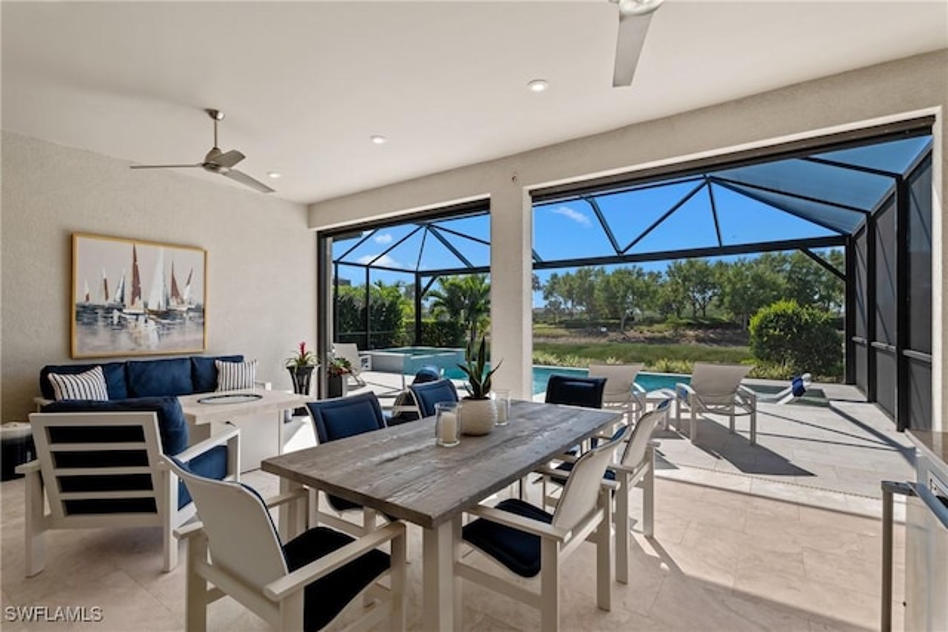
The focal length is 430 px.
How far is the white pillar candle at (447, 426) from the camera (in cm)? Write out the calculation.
Edge pixels: (447, 411), (447, 445)
Real span ≈ 15.3 cm
Span in pixels = 445 − 411 = 34 px
Depth = focal length × real span ÷ span in pixels = 430 × 15.3 ÷ 34 = 193.5 cm
